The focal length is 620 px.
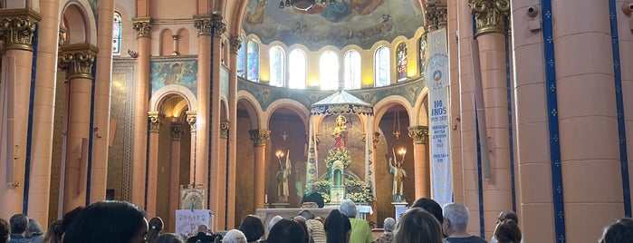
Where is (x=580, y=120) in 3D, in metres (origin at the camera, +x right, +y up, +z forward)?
(2.57, 0.01, 6.04)

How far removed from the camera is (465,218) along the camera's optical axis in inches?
185

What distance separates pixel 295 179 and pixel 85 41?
1911 centimetres

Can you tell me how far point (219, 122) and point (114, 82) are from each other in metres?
4.14

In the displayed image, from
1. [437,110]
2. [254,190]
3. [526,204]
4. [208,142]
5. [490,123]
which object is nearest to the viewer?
[526,204]

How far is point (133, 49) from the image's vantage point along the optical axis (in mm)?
23500

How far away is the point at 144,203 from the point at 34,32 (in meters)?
11.1

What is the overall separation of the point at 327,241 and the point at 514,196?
491 centimetres

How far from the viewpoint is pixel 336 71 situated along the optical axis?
108ft

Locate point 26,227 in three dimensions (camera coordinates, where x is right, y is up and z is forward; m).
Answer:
(-3.16, -1.15, 6.73)

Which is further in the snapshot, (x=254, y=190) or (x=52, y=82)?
(x=254, y=190)

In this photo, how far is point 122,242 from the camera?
244 cm

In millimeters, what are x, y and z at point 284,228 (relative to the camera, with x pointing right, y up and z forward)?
(-215, -727, 4188)

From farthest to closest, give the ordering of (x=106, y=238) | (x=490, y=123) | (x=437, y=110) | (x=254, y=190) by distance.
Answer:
(x=254, y=190) → (x=437, y=110) → (x=490, y=123) → (x=106, y=238)

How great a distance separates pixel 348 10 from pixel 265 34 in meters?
4.40

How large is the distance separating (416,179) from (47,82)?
1933cm

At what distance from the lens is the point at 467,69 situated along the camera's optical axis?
1188 centimetres

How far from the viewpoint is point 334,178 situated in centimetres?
2889

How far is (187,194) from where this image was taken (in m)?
20.0

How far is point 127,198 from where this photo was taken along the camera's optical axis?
73.2ft

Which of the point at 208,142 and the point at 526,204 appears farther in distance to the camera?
the point at 208,142

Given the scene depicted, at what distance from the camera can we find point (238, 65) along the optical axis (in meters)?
29.2

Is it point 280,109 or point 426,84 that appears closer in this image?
point 426,84
